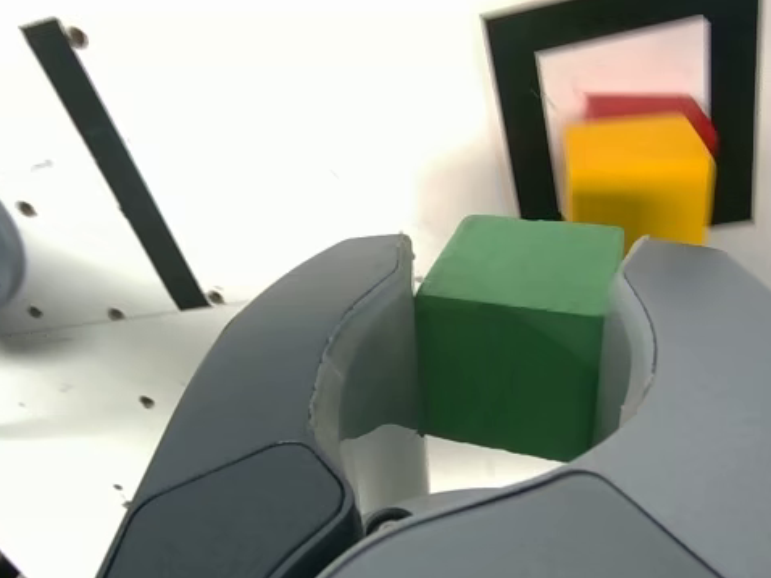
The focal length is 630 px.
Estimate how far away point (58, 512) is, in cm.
47.7
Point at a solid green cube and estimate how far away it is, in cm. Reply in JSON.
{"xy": [484, 314], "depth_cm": 11.4}
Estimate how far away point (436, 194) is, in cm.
28.2
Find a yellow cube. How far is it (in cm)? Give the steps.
Position in the image: (641, 173)
Opposite edges: (567, 185), (714, 181)
Apparent span = √((714 - 567)² + (185 - 181)²) = 147 px
Real span ≈ 4.1 cm
Depth = focal length · real span / apparent span = 630 · 4.1 / 147 = 17.6 cm
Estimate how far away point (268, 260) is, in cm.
31.5
